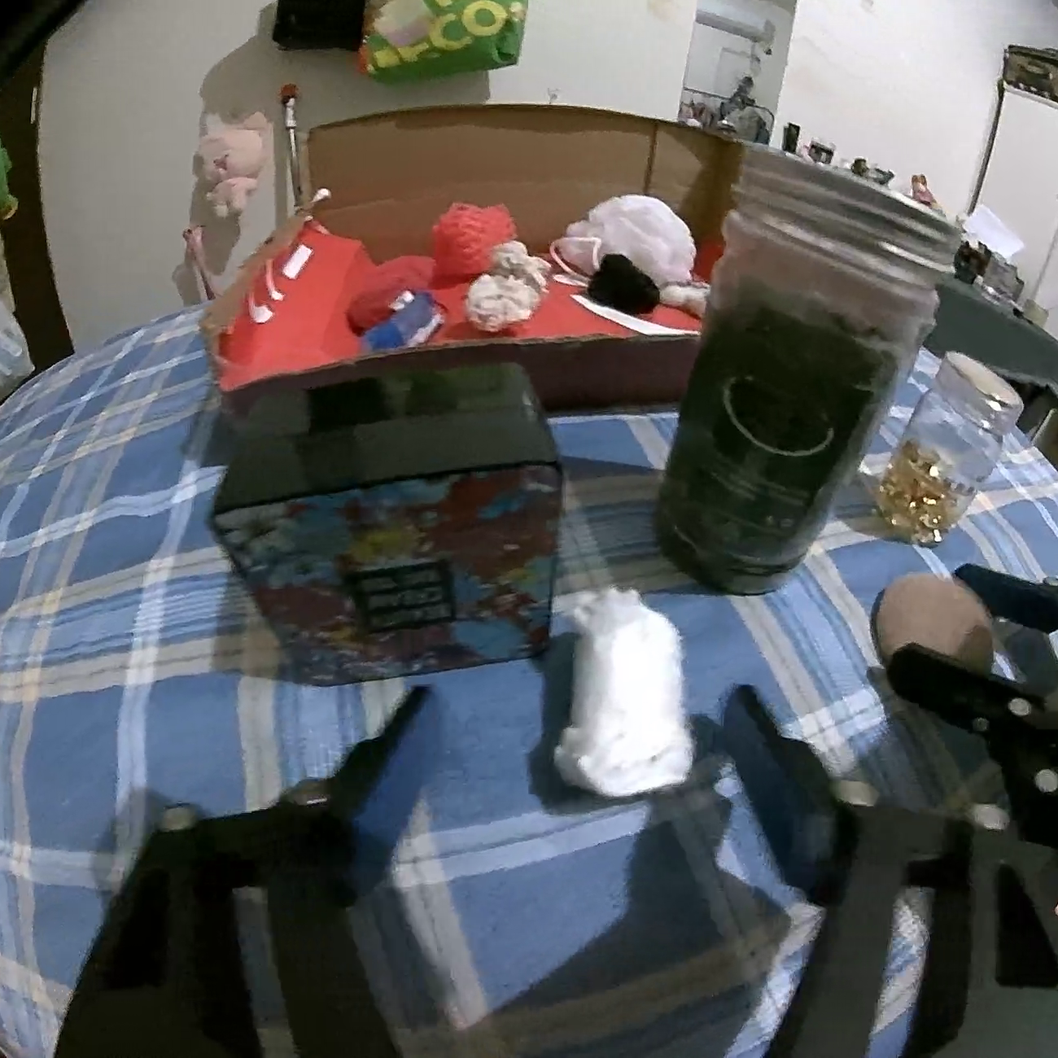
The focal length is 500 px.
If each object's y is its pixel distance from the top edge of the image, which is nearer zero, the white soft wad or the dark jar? The dark jar.
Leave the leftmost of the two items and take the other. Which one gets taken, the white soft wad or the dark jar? The dark jar.
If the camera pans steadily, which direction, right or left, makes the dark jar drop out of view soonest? Left.
